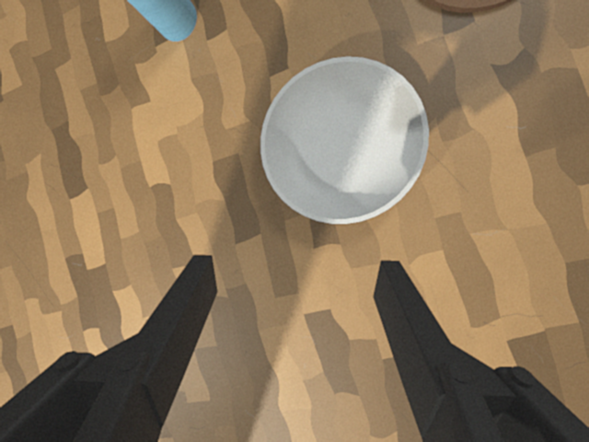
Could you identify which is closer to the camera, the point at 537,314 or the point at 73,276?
the point at 537,314

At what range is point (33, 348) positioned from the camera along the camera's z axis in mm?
247

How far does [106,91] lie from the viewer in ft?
0.73

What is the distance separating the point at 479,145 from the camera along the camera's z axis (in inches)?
6.70

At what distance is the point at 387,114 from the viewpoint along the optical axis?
0.570ft

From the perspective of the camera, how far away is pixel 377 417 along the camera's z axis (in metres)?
0.19

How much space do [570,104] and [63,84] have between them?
15.11 inches

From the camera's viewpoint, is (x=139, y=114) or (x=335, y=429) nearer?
(x=335, y=429)

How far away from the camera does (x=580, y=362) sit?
0.533 ft

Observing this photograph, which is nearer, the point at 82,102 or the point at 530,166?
the point at 530,166

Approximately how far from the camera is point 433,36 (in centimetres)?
17.4

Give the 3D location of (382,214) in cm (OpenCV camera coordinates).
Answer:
(6.1, -0.5, 18.3)

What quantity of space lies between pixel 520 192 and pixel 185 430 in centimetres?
30.7

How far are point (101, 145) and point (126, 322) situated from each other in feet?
0.51

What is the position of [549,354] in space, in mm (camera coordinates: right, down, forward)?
(161, 85, 165)

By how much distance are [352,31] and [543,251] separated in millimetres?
192

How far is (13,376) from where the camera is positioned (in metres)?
0.25
